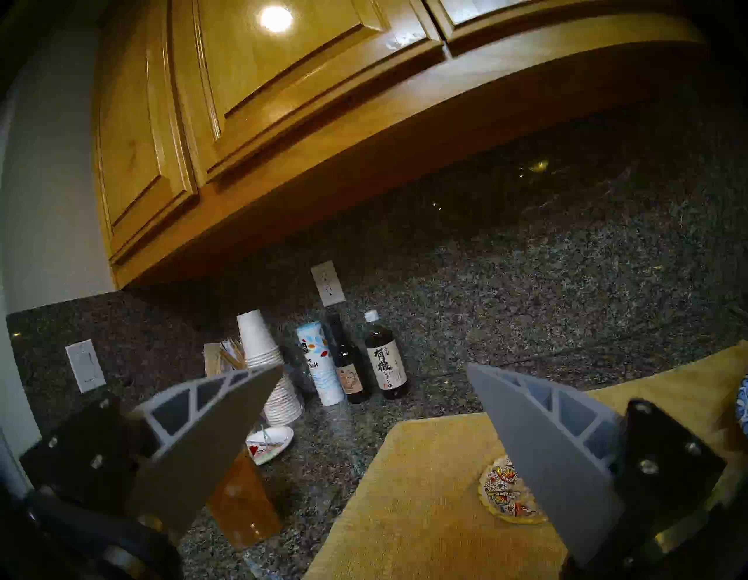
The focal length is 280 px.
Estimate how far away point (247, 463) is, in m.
0.32
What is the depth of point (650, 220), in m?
0.46
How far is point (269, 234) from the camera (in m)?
0.68
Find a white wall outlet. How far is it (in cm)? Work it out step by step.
Pixel: (323, 272)
Opposite edges: (320, 263), (334, 303)
Apparent span = sqrt((334 - 320)^2 + (303 - 263)^2) = 42 px
Actual span ≈ 11.1 cm
Distance = focal length * actual span / apparent span = 280 * 11.1 / 42 = 74.0 cm
